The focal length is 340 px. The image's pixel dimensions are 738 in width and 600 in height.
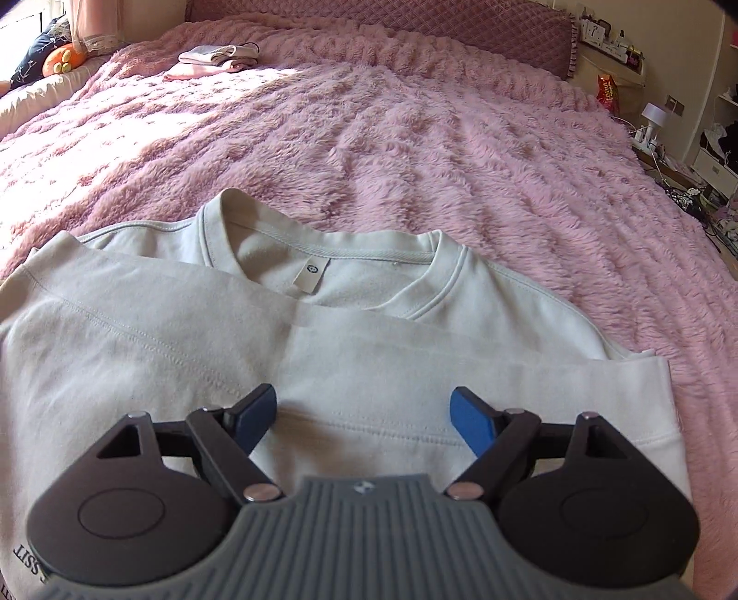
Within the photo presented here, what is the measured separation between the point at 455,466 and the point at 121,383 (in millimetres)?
170

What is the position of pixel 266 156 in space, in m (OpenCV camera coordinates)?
(-0.109, -0.170, 0.347)

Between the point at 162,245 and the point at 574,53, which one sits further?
the point at 574,53

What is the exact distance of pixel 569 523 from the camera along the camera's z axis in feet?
0.156

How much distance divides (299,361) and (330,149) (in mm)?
300

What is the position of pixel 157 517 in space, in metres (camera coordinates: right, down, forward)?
(-0.040, 0.039, 0.048)

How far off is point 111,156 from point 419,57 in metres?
1.167

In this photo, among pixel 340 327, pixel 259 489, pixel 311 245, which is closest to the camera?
pixel 259 489

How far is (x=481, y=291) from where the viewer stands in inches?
8.67

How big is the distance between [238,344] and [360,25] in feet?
5.617

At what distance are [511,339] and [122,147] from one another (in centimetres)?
54.2

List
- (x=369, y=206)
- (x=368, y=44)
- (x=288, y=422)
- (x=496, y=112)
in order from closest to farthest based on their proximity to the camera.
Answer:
1. (x=288, y=422)
2. (x=369, y=206)
3. (x=496, y=112)
4. (x=368, y=44)

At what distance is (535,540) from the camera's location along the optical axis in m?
0.046

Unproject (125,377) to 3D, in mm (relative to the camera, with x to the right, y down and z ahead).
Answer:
(-123, 35, 145)

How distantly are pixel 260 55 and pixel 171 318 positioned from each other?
1355 millimetres

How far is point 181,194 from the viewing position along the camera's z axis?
0.918 ft

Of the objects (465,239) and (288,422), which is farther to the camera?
(465,239)

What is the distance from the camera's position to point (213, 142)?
1.227ft

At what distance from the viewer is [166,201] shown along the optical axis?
0.270 m

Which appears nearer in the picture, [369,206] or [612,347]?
[612,347]

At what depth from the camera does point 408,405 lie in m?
0.164

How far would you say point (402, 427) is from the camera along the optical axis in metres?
0.156

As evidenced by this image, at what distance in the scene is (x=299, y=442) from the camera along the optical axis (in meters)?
0.145
